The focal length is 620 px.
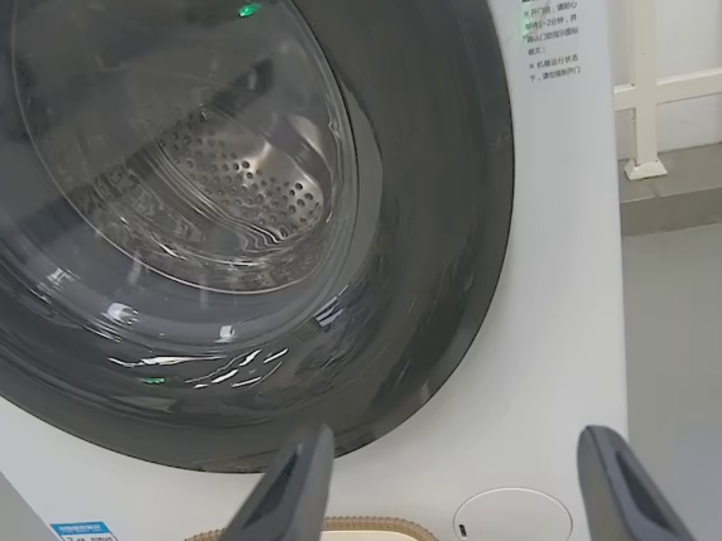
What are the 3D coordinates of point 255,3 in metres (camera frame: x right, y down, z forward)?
(-0.059, -0.151, 0.381)

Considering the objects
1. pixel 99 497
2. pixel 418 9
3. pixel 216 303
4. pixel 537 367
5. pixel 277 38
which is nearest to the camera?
pixel 418 9

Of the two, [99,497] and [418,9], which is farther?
[99,497]

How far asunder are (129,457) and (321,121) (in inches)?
13.95

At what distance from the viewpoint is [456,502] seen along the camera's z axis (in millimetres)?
525

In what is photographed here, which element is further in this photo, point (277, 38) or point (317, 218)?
point (317, 218)

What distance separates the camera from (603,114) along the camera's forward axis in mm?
356

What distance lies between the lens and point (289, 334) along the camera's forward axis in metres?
0.46

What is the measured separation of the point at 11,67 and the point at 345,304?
26.9 centimetres

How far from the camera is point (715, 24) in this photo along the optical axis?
107.2cm

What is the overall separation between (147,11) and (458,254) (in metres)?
0.24

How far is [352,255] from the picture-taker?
1.444 ft

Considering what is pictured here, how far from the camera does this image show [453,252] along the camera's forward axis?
36.2cm

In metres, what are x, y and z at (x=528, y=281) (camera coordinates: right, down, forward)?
(0.113, 0.008, 0.412)

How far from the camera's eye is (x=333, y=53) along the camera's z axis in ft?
1.15

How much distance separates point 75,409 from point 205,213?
0.608ft

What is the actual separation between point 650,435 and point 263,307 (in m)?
0.47

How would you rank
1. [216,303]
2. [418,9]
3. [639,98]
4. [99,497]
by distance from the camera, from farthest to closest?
[639,98]
[99,497]
[216,303]
[418,9]

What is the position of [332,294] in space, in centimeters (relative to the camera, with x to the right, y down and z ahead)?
(-2.0, 1.8, 45.2)

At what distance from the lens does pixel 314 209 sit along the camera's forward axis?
454 millimetres

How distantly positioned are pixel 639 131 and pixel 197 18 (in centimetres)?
94.8

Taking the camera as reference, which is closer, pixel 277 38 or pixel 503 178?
pixel 503 178

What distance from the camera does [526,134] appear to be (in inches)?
14.55
